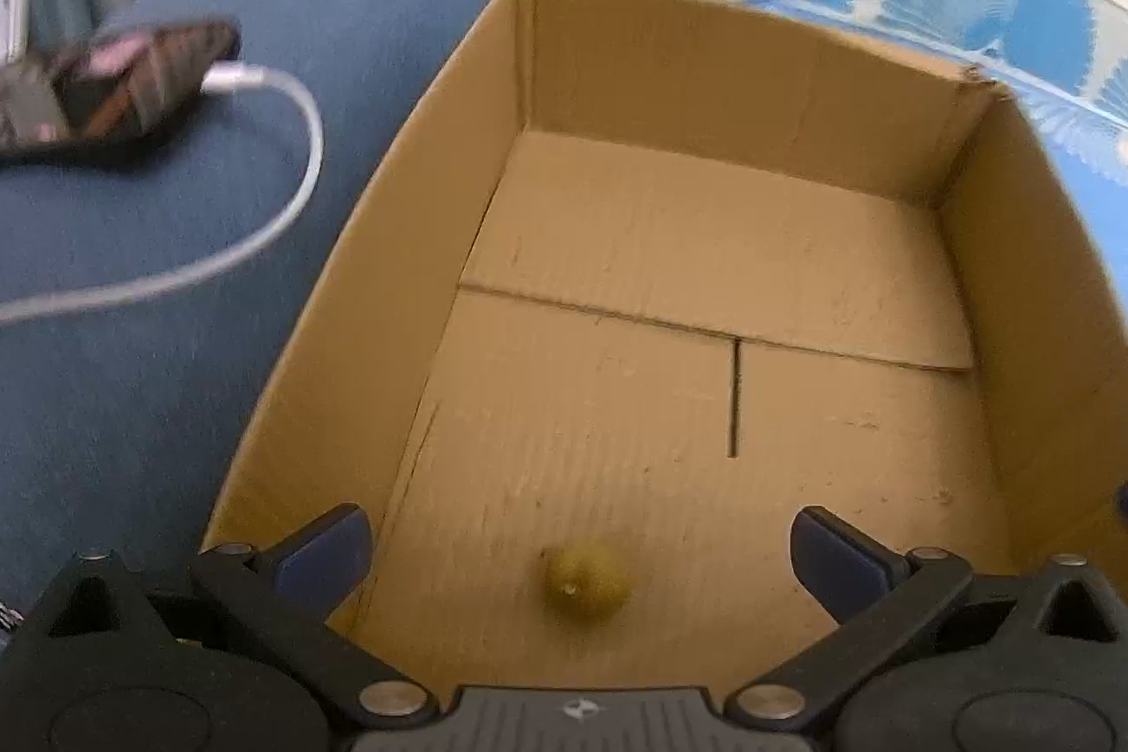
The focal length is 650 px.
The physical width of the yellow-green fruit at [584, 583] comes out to 3.2 centimetres.
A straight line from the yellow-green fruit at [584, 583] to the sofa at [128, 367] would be 16.7 centimetres long.
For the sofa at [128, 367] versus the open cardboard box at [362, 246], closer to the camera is the sofa.
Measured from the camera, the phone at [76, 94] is 16.8 centimetres away.
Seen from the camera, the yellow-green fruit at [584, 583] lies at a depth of 22.1 centimetres.
